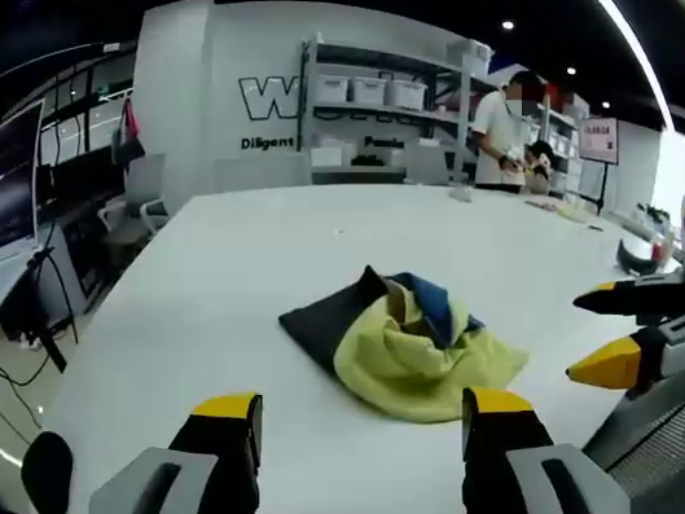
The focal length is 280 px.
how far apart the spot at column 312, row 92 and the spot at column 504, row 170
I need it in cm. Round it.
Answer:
150 cm
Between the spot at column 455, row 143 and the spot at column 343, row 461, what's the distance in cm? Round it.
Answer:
354 cm
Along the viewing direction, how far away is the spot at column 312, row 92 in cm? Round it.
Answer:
186 cm
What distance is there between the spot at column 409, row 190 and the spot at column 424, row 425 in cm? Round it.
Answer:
105 cm
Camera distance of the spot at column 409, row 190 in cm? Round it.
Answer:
113 cm
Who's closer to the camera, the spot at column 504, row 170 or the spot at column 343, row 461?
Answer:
the spot at column 343, row 461
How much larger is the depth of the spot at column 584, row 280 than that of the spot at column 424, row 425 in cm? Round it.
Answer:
24 cm
